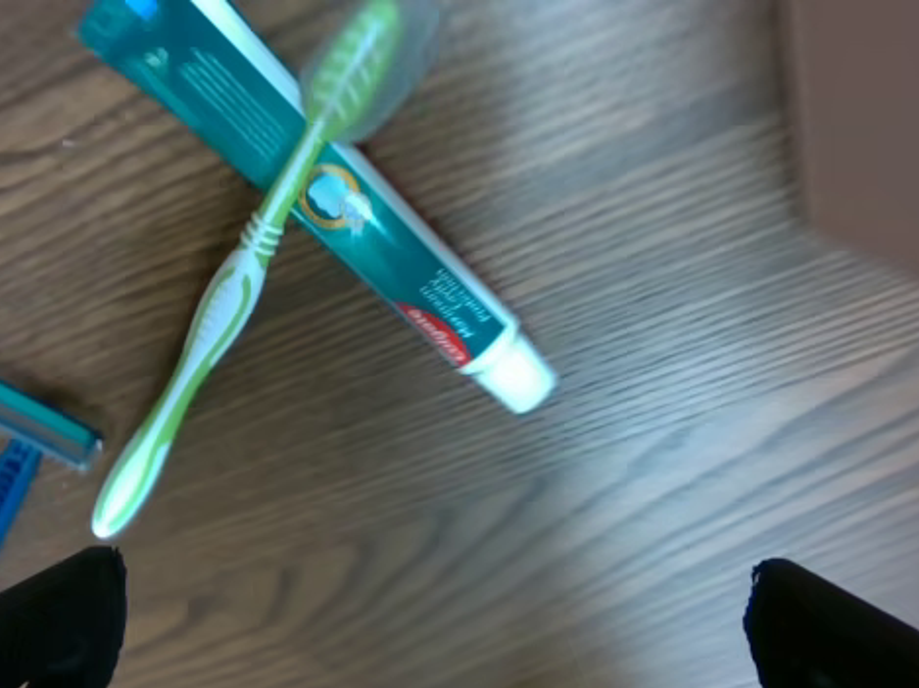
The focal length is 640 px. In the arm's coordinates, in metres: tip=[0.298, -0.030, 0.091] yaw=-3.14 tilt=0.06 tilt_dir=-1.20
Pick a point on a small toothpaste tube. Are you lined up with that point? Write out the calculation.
Small toothpaste tube: pixel (179, 46)
Spot straight below the gripper: (444, 365)
Error right in the image ≈ -0.063 m
Error up in the image ≈ 0.076 m
Image right, in the arm's axes = (cos(yaw), sin(yaw)) = (cos(-3.14), sin(-3.14)) = (-1.000, -0.002)
Image up, in the arm's axes = (-sin(yaw), cos(yaw)) = (0.002, -1.000)
Move = error right × image right + error up × image up = -0.063 × (-1.000, -0.002) + 0.076 × (0.002, -1.000) = (0.063, -0.076) m
New position = tip + move = (0.298, -0.030) + (0.063, -0.076) = (0.361, -0.106) m
Distance to move = √(0.063² + (-0.076)²) = 0.099 m
Lined up (within 0.02 m)? 0.099 ≥ 0.02, so no
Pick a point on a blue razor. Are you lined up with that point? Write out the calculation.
Blue razor: pixel (49, 434)
Spot straight below the gripper: (444, 365)
Error right in the image ≈ -0.113 m
Error up in the image ≈ -0.025 m
Image right, in the arm's axes = (cos(yaw), sin(yaw)) = (cos(-3.14), sin(-3.14)) = (-1.000, -0.002)
Image up, in the arm's axes = (-sin(yaw), cos(yaw)) = (0.002, -1.000)
Move = error right × image right + error up × image up = -0.113 × (-1.000, -0.002) + (-0.025) × (0.002, -1.000) = (0.113, 0.025) m
New position = tip + move = (0.298, -0.030) + (0.113, 0.025) = (0.411, -0.005) m
Distance to move = √(0.113² + 0.025²) = 0.116 m
Lined up (within 0.02 m)? 0.116 ≥ 0.02, so no
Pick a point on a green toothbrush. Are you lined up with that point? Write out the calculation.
Green toothbrush: pixel (363, 77)
Spot straight below the gripper: (444, 365)
Error right in the image ≈ -0.018 m
Error up in the image ≈ 0.070 m
Image right, in the arm's axes = (cos(yaw), sin(yaw)) = (cos(-3.14), sin(-3.14)) = (-1.000, -0.002)
Image up, in the arm's axes = (-sin(yaw), cos(yaw)) = (0.002, -1.000)
Move = error right × image right + error up × image up = -0.018 × (-1.000, -0.002) + 0.070 × (0.002, -1.000) = (0.018, -0.070) m
New position = tip + move = (0.298, -0.030) + (0.018, -0.070) = (0.316, -0.100) m
Distance to move = √(0.018² + (-0.070)²) = 0.072 m
Lined up (within 0.02 m)? 0.072 ≥ 0.02, so no
